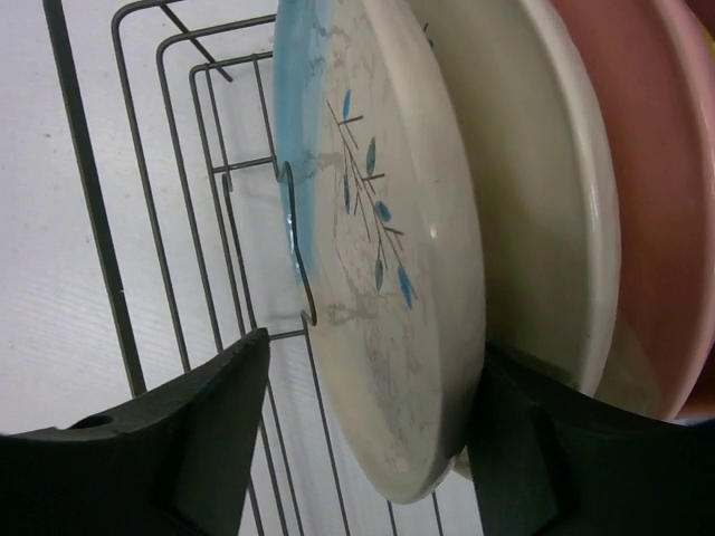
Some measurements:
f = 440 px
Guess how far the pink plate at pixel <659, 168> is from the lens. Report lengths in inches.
Looks like 3.7 in.

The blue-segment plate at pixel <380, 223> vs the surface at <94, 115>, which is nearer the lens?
Should be the blue-segment plate at pixel <380, 223>.

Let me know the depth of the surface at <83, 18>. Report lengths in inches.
Estimated at 11.2 in.

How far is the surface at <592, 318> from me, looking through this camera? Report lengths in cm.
Around 9.7 cm.

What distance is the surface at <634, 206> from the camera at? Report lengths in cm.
Roughly 10.1 cm.

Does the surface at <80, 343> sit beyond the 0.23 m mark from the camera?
yes

